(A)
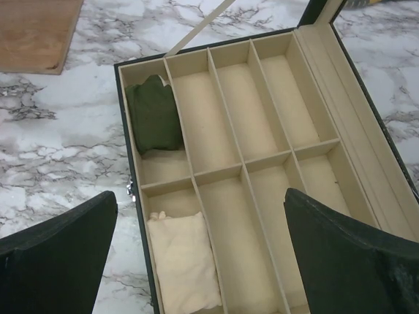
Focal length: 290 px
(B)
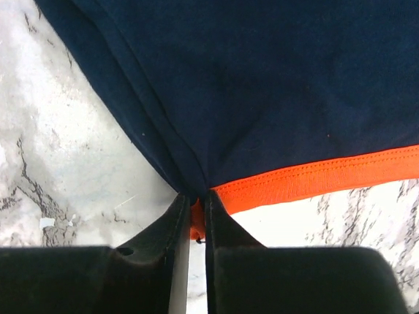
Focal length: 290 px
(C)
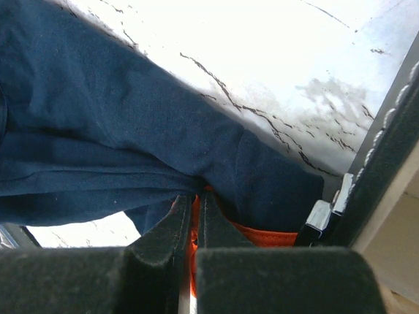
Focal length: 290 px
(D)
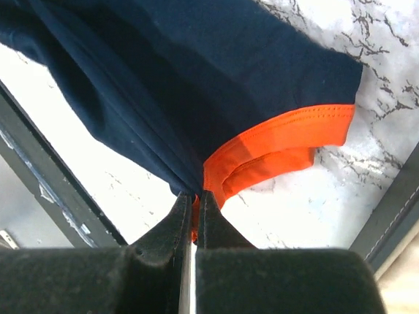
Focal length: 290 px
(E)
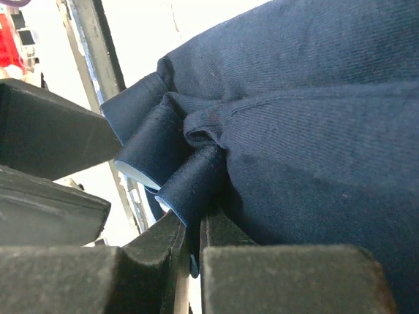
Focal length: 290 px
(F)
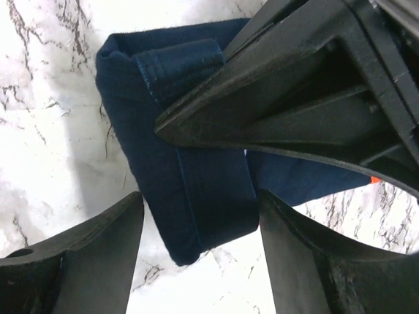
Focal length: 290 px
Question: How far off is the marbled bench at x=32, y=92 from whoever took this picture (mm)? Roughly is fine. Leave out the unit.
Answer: 123

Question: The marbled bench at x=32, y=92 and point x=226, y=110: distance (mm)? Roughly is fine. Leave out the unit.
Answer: 84

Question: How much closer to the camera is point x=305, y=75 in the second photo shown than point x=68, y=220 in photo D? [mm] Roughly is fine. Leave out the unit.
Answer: 280

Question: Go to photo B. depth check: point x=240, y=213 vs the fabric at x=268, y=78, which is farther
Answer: point x=240, y=213

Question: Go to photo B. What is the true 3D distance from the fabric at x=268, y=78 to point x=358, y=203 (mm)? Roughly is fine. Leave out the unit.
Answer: 102

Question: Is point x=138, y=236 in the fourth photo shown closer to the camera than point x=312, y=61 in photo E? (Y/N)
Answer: N

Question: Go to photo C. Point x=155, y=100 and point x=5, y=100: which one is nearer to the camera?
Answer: point x=155, y=100

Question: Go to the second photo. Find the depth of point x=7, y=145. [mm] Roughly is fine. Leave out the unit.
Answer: 128

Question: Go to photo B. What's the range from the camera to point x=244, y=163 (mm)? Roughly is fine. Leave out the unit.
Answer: 147

